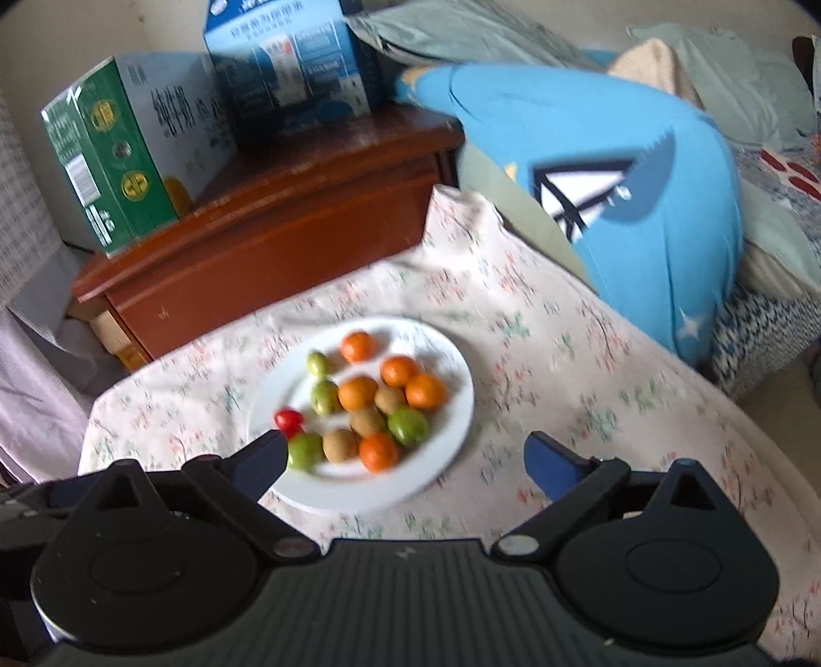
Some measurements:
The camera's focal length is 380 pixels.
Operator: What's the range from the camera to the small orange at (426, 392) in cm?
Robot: 30.3cm.
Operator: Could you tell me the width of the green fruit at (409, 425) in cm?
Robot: 2.8cm.
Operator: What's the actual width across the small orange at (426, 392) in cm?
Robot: 3.4cm.
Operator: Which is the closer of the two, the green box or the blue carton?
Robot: The green box.
